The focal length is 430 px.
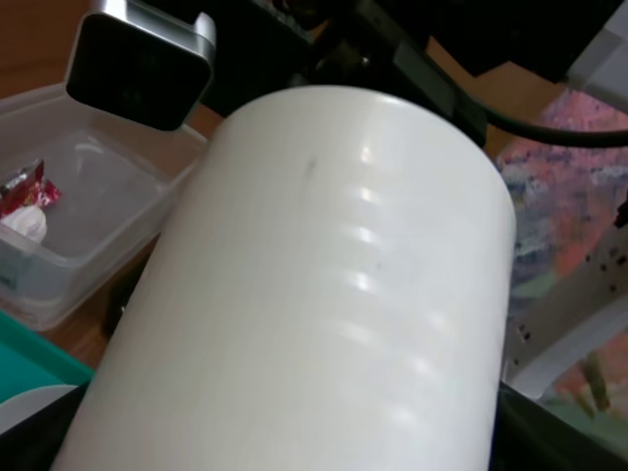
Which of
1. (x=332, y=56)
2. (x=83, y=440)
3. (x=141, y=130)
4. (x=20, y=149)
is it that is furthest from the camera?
(x=141, y=130)

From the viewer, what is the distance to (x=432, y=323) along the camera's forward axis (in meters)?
0.065

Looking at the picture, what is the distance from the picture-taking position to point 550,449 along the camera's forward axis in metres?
0.063

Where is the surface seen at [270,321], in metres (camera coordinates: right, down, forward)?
(-0.006, 0.012, 0.060)

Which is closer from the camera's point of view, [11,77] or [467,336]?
[467,336]

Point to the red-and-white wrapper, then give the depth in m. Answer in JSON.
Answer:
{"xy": [16, 203], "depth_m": 0.434}

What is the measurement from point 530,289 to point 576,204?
0.227 metres

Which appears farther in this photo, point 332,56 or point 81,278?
point 81,278

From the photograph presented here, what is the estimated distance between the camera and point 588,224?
950mm

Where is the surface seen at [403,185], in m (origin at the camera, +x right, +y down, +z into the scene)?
(0.015, -0.009, 0.073)

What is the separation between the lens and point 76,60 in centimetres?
13.6

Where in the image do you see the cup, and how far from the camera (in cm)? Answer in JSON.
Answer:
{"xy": [323, 288], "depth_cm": 6.2}

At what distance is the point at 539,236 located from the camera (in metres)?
0.982

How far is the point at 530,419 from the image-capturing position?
0.071 m

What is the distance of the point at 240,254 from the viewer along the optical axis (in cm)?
6.6

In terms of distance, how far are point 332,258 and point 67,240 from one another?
1.618 feet

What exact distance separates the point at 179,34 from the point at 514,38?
143 millimetres

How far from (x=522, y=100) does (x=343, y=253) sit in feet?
3.109

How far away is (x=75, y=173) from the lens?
54.7 cm
